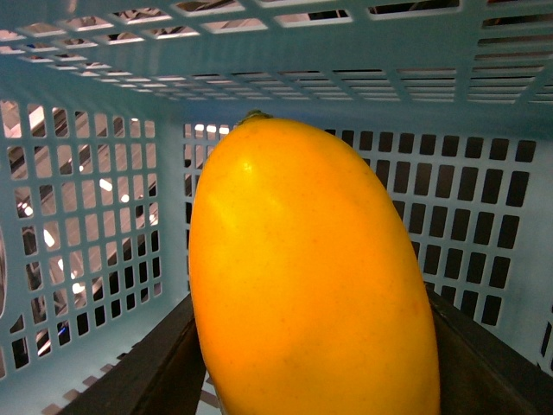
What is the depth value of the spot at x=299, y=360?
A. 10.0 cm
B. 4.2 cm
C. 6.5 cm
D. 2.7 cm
C. 6.5 cm

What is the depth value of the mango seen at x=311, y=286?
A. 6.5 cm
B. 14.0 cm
A. 6.5 cm

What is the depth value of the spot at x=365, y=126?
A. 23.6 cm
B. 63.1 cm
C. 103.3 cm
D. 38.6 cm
A. 23.6 cm

